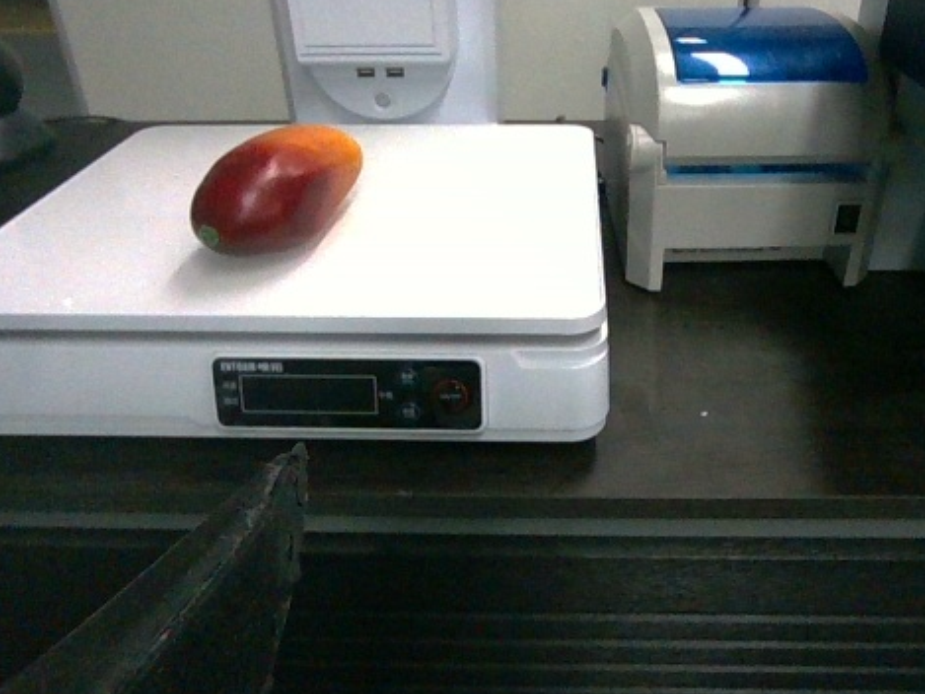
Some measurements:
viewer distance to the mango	0.395 m
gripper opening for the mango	0.063 m
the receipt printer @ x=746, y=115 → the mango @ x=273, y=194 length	0.288 m
